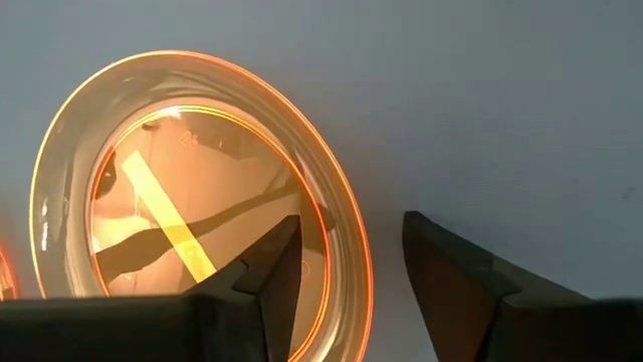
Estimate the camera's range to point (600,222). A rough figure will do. 9 cm
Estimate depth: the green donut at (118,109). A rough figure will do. Green donut not found
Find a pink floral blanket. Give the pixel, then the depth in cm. Pink floral blanket not found
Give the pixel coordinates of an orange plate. (191,191)
